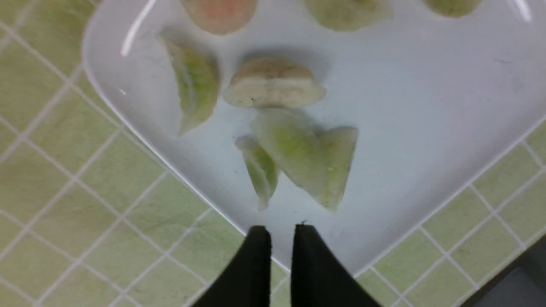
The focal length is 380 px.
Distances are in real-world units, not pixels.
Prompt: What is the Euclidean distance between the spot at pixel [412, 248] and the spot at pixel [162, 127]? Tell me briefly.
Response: Just about 21.0 centimetres.

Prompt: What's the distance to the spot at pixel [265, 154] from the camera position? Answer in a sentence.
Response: I'd say 26.3 centimetres.

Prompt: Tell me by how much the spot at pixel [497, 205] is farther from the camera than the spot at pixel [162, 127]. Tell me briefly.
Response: Estimated 5.4 centimetres.

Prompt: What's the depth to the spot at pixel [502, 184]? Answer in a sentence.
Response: I'd estimate 30.0 centimetres.

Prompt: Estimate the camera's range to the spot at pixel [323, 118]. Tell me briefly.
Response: Looks like 26.9 centimetres.

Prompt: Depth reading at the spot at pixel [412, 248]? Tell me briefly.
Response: Close to 30.4 centimetres.

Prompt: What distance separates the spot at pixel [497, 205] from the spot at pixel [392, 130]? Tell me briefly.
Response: ~11.0 centimetres

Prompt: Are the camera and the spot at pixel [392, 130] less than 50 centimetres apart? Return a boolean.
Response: True

